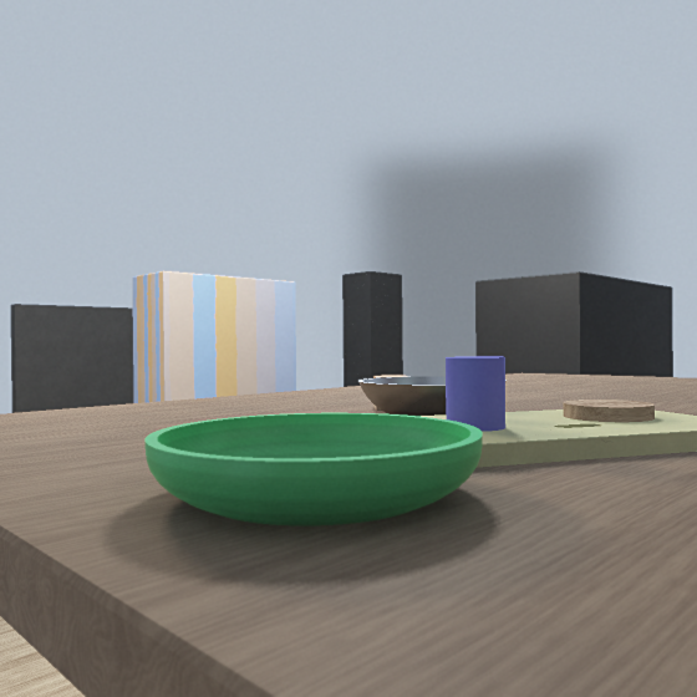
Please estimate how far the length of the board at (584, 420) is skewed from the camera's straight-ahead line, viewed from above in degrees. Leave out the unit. 74
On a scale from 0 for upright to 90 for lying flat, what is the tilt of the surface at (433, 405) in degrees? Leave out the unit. 42
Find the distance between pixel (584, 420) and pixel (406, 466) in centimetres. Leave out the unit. 22.8
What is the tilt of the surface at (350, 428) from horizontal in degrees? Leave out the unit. 77
